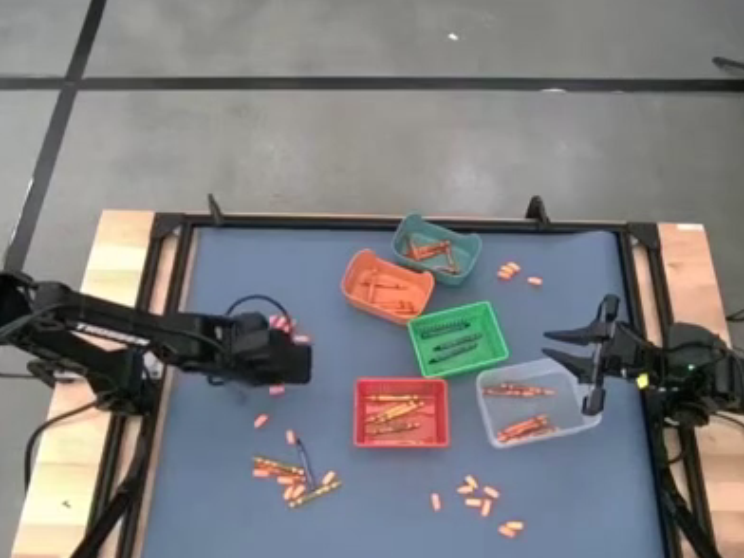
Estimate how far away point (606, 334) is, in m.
0.899
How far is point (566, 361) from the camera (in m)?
0.908
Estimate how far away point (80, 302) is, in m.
0.724
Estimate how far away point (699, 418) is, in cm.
92.7
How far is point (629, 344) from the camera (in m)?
0.828
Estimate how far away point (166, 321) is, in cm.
79.7
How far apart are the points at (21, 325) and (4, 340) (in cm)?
3.0
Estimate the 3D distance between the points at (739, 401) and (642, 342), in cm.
15.8
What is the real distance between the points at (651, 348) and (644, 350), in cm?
1.5
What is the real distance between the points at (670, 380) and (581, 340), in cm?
13.7
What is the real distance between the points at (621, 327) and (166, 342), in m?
0.617
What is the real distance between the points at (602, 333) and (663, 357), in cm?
9.3
